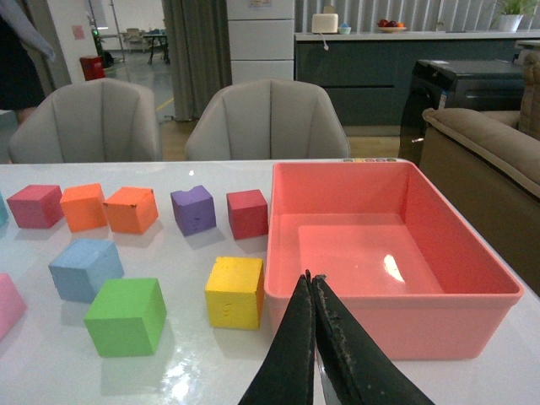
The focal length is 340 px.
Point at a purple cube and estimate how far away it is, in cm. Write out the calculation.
Location: (194, 210)
Endpoints: (189, 190), (199, 231)
Size in pixels = sqrt((199 - 189)^2 + (231 - 190)^2) = 42 px
Real size: about 7.4 cm
Depth = focal length * real size / size in pixels = 340 * 7.4 / 42 = 59.9 cm
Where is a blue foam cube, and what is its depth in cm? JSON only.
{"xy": [89, 261], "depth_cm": 42.6}
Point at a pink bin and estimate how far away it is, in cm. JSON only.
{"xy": [409, 267], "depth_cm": 49.7}
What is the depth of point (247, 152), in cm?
107.5
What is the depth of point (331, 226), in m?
0.60
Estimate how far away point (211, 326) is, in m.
0.41
